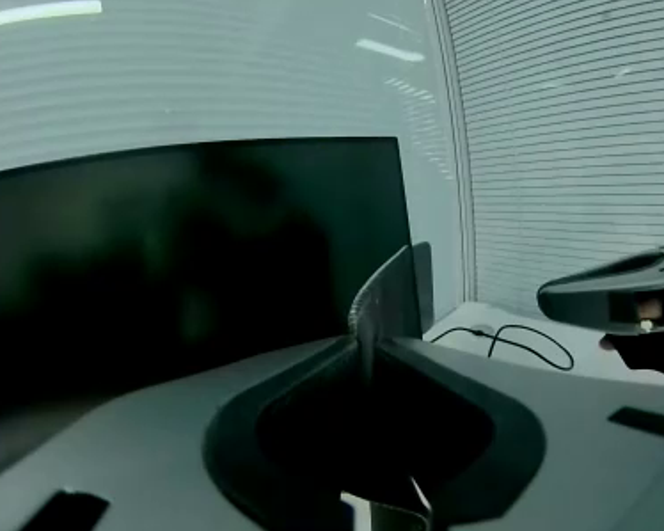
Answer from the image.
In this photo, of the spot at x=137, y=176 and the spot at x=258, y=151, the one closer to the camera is the spot at x=137, y=176.
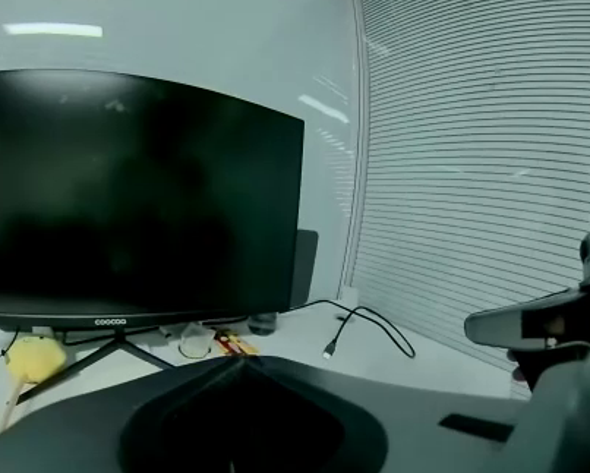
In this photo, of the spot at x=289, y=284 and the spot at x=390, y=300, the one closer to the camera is the spot at x=289, y=284.
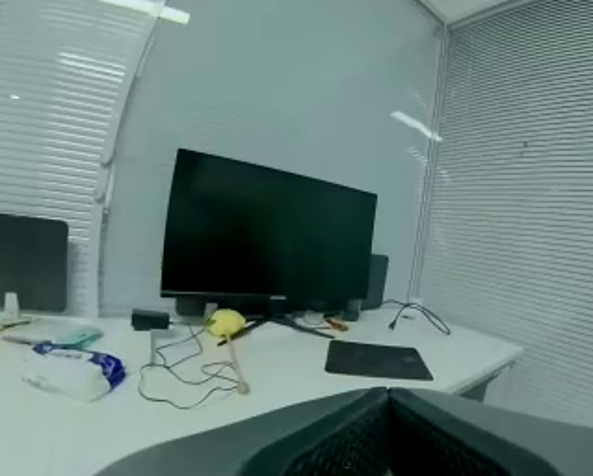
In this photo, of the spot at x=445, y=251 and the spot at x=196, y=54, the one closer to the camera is the spot at x=196, y=54.
